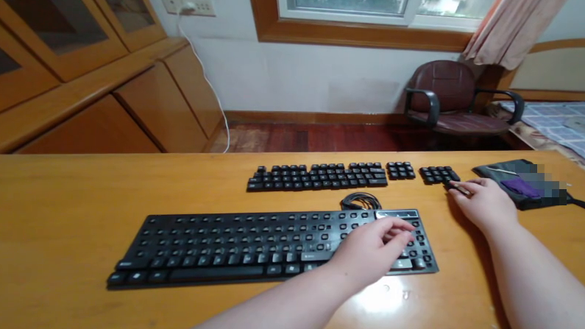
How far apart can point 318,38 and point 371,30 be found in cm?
32.0

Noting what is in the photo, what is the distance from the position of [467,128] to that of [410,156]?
0.919 metres

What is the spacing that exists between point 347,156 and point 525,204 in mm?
377

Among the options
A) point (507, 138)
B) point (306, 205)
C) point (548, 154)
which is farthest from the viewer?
point (507, 138)

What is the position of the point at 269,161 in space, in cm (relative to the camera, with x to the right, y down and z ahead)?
(-4.5, -0.9, 52.0)

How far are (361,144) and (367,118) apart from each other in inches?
12.74

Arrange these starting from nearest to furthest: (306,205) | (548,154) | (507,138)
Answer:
(306,205)
(548,154)
(507,138)

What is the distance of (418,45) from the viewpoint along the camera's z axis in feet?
4.372

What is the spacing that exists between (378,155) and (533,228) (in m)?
0.344

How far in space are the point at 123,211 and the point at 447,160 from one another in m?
0.649

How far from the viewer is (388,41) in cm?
134.0

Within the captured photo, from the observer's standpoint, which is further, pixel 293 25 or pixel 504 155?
pixel 293 25

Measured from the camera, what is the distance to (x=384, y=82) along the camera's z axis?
5.153 ft

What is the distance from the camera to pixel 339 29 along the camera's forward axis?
1326 mm

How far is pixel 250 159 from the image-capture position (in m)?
0.536

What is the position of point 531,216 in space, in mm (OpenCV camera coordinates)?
(453, 133, 358)

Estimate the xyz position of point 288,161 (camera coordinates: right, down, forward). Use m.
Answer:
(-0.004, -0.010, 0.517)

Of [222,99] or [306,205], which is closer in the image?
[306,205]

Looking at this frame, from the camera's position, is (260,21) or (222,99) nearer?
(260,21)

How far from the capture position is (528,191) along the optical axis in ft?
1.220

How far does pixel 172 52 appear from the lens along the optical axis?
1.252 m

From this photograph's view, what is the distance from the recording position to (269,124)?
1.925m

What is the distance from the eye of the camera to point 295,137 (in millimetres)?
1757
